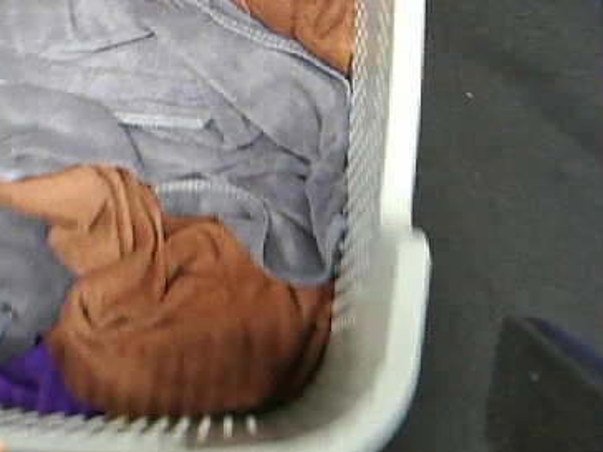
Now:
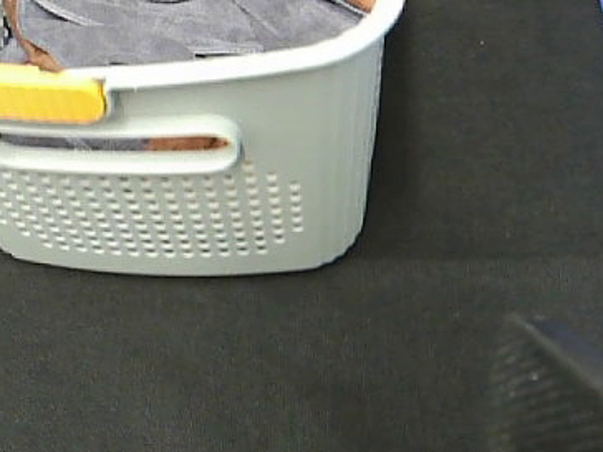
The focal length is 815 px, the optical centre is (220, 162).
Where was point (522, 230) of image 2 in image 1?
[488, 363]
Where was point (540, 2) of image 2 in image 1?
[543, 33]
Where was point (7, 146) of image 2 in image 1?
out of view
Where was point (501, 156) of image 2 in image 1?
[475, 260]
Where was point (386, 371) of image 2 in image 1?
out of view
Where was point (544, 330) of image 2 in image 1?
on the gripper
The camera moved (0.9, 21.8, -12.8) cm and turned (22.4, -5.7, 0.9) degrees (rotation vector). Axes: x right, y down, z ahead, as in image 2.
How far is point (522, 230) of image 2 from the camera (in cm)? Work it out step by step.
Match in image 1: (488, 363)
Lens distortion: small
With the camera's turn undone = (488, 363) rotated by (-22.4, 5.7, -0.9) degrees = (657, 773)
Shift in y = 773 - 230 = 543 px
Pixels from centre = 773 - 162 = 611 px
Depth = (focal length * move down - pixels from centre * move ahead) / shift = (815 * 21.8 - 611 * (-12.8)) / 543 = (17767 - (-7820.8)) / 543 = 25587.8 / 543 = 47.1 cm
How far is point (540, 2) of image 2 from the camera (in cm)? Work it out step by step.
Match in image 1: (543, 33)
Lens distortion: small
With the camera's turn undone = (543, 33) rotated by (-22.4, 5.7, -0.9) degrees = (648, 352)
Shift in y = 352 - 2 = 350 px
Pixels from centre = 352 - 162 = 190 px
Depth = (focal length * move down - pixels from centre * move ahead) / shift = (815 * 21.8 - 190 * (-12.8)) / 350 = (17767 - (-2432)) / 350 = 20199 / 350 = 57.7 cm
